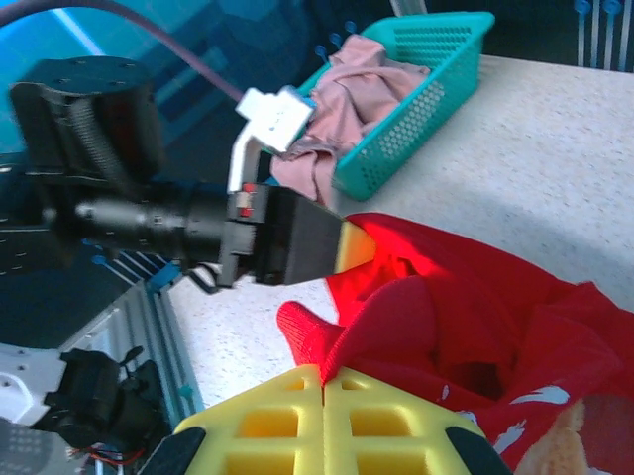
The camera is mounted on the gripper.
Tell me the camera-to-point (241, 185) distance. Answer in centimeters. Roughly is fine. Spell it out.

Twenty-four centimetres

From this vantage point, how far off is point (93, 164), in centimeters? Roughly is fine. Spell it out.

Twenty-one centimetres

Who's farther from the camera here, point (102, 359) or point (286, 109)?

Point (102, 359)

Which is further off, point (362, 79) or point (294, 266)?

Point (362, 79)

